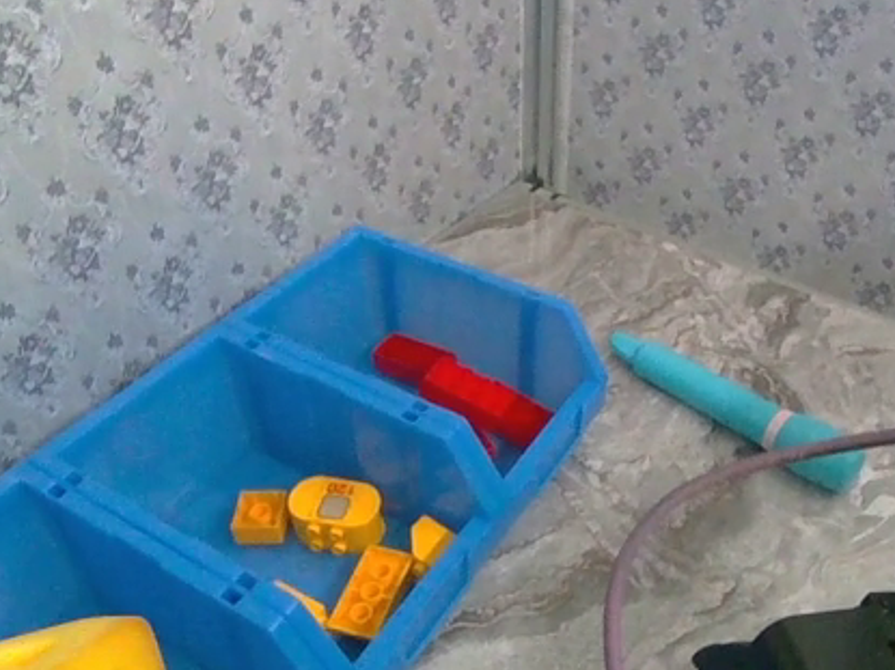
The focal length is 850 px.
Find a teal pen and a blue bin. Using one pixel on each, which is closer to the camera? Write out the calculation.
Teal pen: at (732, 406), depth ≈ 67.6 cm
Blue bin: at (113, 520), depth ≈ 46.3 cm
Depths: 46.3 < 67.6
Closer: blue bin
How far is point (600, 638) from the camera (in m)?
0.55
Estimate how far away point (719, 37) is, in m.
0.84
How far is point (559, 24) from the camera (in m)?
0.92
